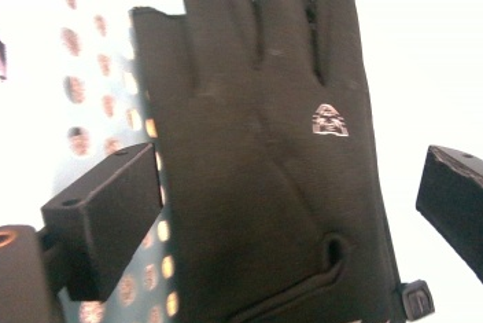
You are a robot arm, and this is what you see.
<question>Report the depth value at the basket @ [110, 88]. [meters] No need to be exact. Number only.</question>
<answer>0.11</answer>
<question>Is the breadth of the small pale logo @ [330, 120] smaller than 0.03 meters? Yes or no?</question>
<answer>Yes</answer>
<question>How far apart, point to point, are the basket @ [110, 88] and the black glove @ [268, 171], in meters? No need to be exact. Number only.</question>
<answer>0.06</answer>
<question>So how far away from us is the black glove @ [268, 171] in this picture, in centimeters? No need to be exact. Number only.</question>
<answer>11</answer>
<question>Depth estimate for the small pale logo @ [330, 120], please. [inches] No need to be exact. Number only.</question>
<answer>5</answer>
